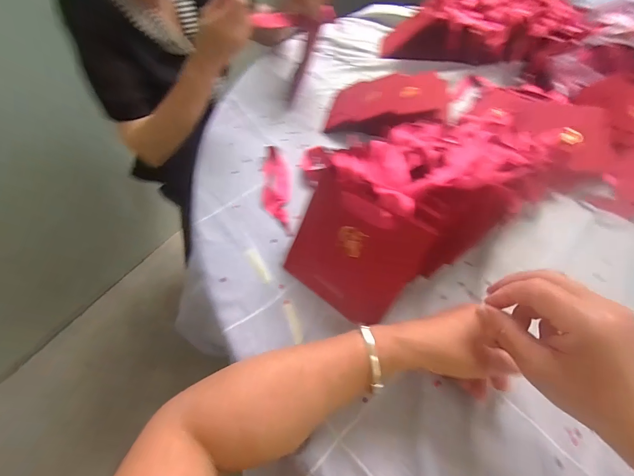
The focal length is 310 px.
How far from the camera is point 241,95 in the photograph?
655mm

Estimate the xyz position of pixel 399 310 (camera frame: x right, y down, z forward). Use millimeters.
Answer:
(93, 81, 352)

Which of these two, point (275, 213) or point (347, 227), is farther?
point (275, 213)

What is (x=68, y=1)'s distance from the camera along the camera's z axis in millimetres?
540

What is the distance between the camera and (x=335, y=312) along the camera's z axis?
0.36 meters

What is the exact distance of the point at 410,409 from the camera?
0.30 m

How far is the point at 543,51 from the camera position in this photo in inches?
26.73

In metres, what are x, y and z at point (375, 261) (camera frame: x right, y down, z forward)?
(0.061, 0.024, 0.324)

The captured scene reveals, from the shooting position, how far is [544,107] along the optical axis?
0.56 metres

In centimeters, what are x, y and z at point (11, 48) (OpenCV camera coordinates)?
(-42.4, -26.3, 43.3)

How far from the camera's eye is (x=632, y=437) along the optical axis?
18.8 centimetres

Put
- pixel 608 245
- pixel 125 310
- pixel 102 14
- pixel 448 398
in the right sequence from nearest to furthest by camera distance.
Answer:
1. pixel 448 398
2. pixel 608 245
3. pixel 102 14
4. pixel 125 310

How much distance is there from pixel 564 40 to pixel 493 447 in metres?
0.81

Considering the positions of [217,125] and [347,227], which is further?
[217,125]

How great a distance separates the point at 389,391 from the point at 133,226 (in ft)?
4.73

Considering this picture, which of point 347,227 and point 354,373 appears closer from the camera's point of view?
point 354,373

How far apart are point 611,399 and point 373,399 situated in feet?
0.60

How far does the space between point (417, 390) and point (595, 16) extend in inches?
33.73

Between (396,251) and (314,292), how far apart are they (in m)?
0.12

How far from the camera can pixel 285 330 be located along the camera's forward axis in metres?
0.35

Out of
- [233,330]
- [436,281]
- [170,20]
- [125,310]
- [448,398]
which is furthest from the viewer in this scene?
[125,310]

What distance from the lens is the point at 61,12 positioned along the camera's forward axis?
0.55m

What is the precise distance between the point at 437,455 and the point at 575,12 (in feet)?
2.99
